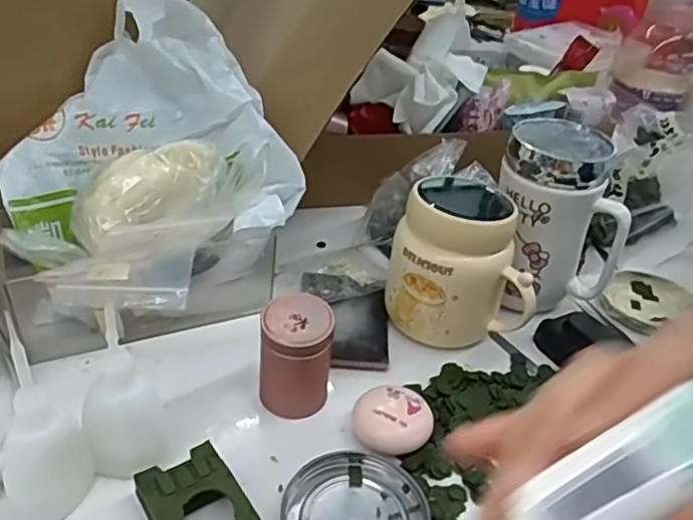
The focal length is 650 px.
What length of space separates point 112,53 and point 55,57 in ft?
0.134

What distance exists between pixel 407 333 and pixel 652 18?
1.897ft

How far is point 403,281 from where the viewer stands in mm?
459

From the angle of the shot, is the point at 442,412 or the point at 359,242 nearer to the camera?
the point at 442,412

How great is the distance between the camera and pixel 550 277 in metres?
0.500

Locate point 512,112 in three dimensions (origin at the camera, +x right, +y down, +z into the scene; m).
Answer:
(0.162, -0.143, 0.629)

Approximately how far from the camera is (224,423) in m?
0.407

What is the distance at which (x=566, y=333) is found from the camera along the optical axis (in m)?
0.479

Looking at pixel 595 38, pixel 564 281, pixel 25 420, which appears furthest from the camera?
pixel 595 38

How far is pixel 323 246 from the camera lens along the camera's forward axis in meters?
0.576

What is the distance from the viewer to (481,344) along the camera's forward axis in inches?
19.35

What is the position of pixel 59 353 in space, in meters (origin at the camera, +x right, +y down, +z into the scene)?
(-0.201, 0.066, 0.454)

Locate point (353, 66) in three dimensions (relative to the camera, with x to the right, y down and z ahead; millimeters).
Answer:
(5, -145, 486)

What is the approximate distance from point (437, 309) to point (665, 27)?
0.551 meters

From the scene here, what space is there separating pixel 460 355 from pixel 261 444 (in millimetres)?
166

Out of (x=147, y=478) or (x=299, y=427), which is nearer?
(x=147, y=478)

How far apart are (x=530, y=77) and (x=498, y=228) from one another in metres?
0.303

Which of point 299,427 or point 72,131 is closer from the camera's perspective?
point 299,427

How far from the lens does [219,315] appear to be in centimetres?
47.4

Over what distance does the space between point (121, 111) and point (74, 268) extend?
0.134 metres

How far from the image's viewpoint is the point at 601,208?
47.2 cm

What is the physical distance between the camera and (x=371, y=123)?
24.03 inches

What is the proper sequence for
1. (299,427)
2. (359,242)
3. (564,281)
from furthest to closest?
(359,242) > (564,281) > (299,427)
